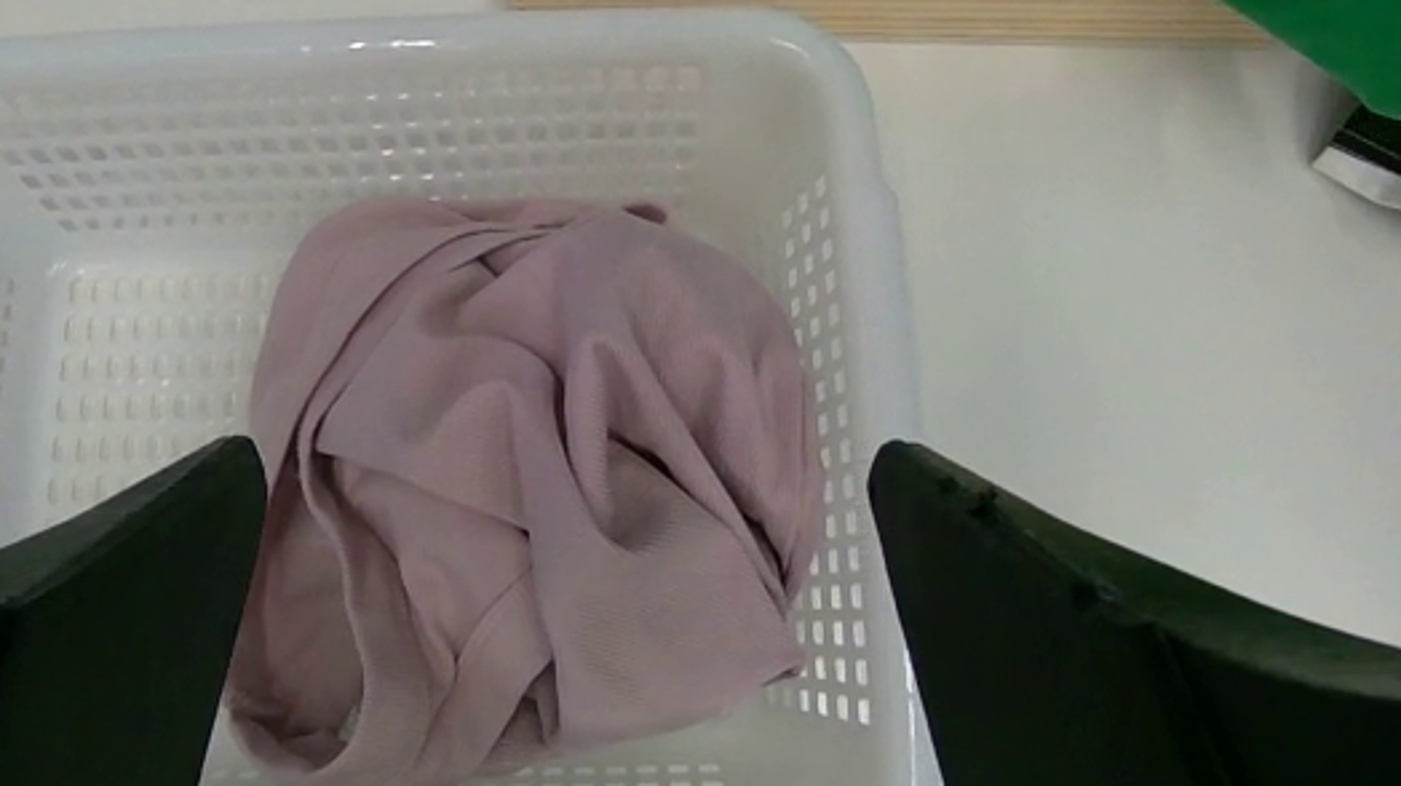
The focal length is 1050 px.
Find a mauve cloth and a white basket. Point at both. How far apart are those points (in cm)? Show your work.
Mauve cloth: at (536, 429), depth: about 28.5 cm
White basket: at (12, 255), depth: about 39.9 cm
Offset across the image: about 21.6 cm
Depth offset = 39.9 - 28.5 = 11.4 cm
Distance = sqrt(offset across the image^2 + depth offset^2) = sqrt(21.6^2 + 11.4^2) = 24.4 cm
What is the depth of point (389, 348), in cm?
32.5
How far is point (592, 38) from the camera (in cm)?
32.3
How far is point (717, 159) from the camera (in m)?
0.37
